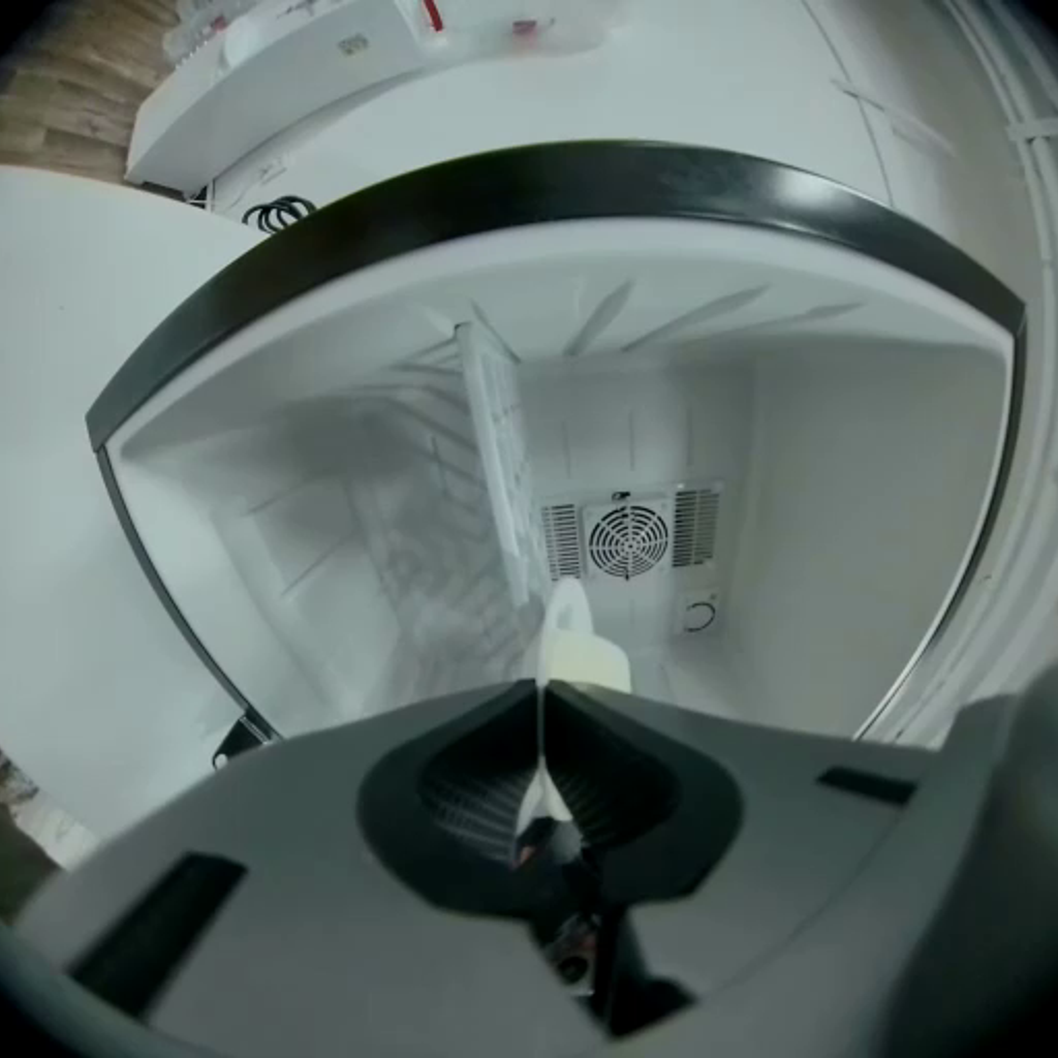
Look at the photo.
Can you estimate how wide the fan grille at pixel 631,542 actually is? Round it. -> 8cm
